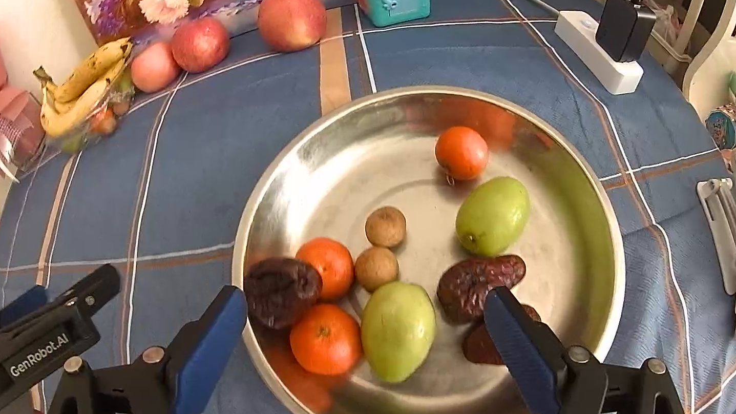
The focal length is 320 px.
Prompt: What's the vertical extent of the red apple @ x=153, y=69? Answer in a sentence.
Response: As it sits, the red apple @ x=153, y=69 is 5.0 cm tall.

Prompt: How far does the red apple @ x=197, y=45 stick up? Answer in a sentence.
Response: The red apple @ x=197, y=45 stands 5.4 cm high.

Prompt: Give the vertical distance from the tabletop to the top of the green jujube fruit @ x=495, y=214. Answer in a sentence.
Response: Measured up from the tabletop, the highest point of the green jujube fruit @ x=495, y=214 is at 3.0 cm.

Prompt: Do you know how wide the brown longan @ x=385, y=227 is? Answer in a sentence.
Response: Side to side, the width of the brown longan @ x=385, y=227 is about 2.4 cm.

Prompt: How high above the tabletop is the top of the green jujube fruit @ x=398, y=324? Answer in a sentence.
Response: The top of the green jujube fruit @ x=398, y=324 is 3.3 cm above the tabletop.

